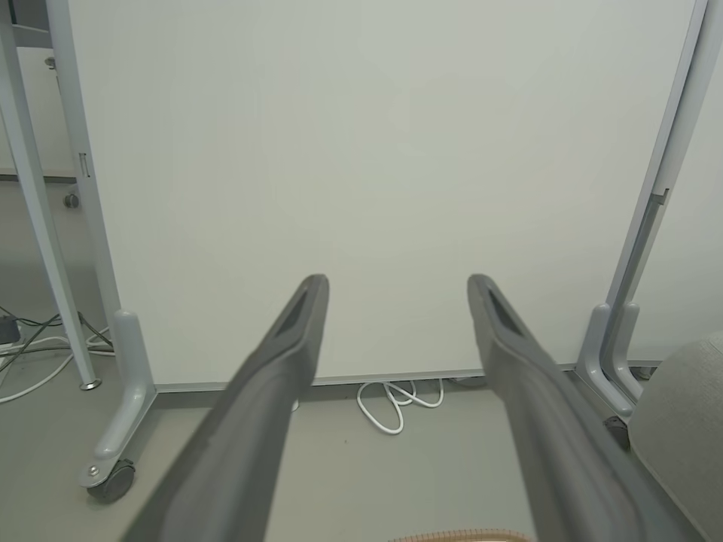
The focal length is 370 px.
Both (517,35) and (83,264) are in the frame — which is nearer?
(517,35)

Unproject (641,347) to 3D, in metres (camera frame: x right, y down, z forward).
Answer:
(0.687, 0.191, 0.823)

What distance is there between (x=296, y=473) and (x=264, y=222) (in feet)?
1.46

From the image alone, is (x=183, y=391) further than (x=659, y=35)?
Yes

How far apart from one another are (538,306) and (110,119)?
82.4 cm

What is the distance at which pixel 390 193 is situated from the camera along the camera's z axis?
0.64 metres

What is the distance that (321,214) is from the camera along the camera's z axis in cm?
64.4

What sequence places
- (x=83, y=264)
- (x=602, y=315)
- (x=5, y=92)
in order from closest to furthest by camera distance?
(x=5, y=92) < (x=602, y=315) < (x=83, y=264)

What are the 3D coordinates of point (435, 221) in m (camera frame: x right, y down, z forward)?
(0.136, -0.091, 0.660)

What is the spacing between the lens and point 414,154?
0.61m

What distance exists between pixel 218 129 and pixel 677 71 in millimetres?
794

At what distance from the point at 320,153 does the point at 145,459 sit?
2.051 ft

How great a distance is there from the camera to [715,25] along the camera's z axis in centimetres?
52.9

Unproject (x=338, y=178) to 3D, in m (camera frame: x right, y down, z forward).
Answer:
(-0.037, -0.157, 0.621)

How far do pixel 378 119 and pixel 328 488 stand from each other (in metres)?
0.63

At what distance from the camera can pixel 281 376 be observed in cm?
7.9

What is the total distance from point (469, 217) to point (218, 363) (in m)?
0.56

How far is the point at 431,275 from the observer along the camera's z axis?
70.5cm

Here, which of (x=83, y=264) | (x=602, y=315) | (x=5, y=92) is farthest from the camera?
(x=83, y=264)

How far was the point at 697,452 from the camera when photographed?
1.436ft

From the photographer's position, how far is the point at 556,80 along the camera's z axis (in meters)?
0.57

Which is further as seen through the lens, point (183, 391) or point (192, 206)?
point (183, 391)

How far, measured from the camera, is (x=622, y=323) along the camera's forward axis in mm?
776
